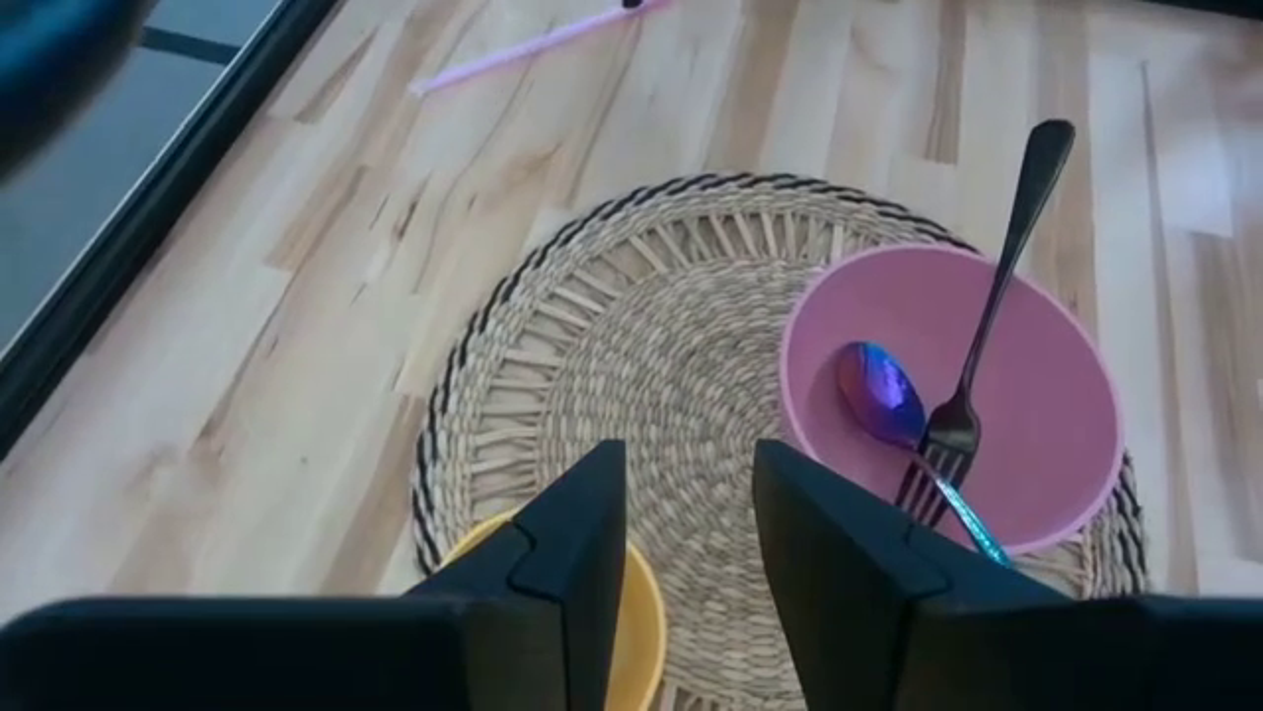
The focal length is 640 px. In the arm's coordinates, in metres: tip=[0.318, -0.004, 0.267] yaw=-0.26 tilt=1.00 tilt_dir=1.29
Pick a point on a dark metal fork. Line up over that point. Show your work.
Dark metal fork: pixel (956, 425)
Spot straight below the gripper: (659, 651)
Gap right in the image ~ 0.150 m
Gap up in the image ~ 0.112 m
Image right, in the arm's axes = (cos(yaw), sin(yaw)) = (cos(-0.26), sin(-0.26)) = (0.966, -0.257)
Image up, in the arm's axes = (-sin(yaw), cos(yaw)) = (0.257, 0.966)
Move = gap right * image right + gap up * image up = 0.150 * (0.966, -0.257) + 0.112 * (0.257, 0.966) = (0.174, 0.070) m
New position = tip + move = (0.318, -0.004) + (0.174, 0.070) = (0.492, 0.066) m
Length of the move = sqrt(0.174**2 + 0.070**2) = 0.188 m
Lined up already (within 0.02 m)? 0.188 >= 0.02, so no
